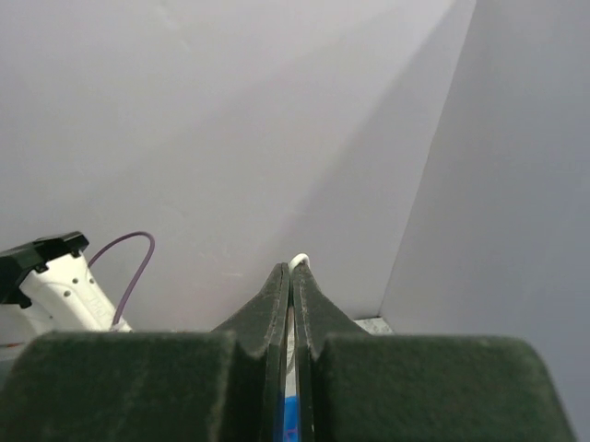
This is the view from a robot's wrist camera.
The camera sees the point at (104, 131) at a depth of 0.719 metres.
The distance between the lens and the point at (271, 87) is 0.774 metres.
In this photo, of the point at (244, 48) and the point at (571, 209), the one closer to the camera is the point at (571, 209).
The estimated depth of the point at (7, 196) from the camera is 0.718 metres.
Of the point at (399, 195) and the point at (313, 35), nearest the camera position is the point at (313, 35).
